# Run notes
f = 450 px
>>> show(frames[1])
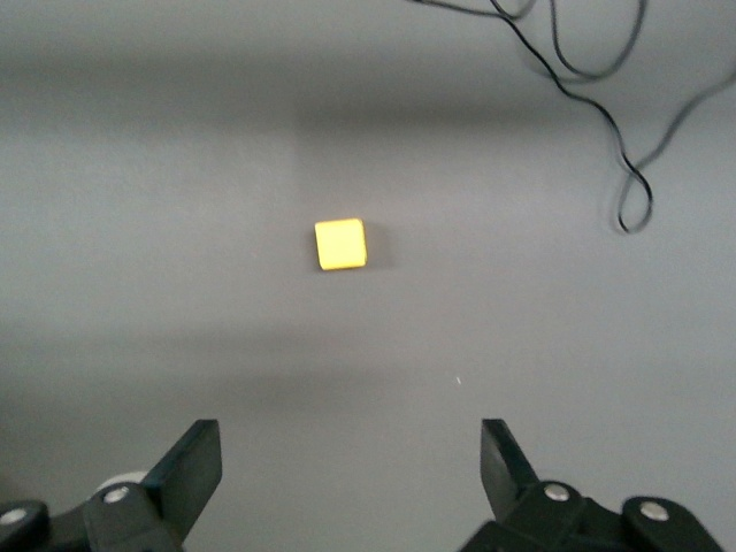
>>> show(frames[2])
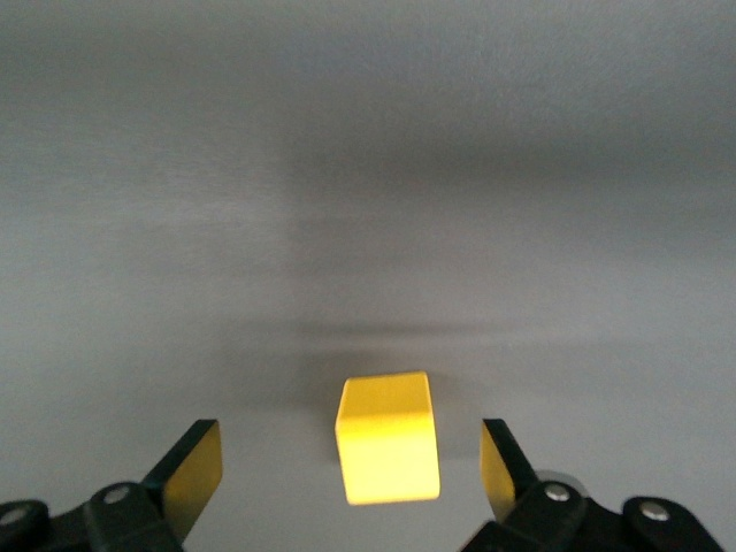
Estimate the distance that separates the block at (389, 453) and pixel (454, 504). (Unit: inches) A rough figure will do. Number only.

4

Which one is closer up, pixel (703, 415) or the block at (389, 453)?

block at (389, 453)

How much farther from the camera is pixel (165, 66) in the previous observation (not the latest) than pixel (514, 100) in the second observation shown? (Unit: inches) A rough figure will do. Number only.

11

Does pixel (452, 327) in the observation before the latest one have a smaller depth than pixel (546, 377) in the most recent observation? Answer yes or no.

no

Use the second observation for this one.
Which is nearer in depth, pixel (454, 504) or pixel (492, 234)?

pixel (492, 234)

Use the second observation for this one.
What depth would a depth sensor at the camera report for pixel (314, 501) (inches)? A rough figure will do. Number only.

12

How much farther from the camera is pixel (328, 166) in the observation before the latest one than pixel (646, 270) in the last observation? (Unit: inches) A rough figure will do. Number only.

11

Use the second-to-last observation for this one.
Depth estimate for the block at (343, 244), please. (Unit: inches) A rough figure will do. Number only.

20

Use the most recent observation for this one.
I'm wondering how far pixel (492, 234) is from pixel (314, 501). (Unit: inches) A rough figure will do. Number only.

8

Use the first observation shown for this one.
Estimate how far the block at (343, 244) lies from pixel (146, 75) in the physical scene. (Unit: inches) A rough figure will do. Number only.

12

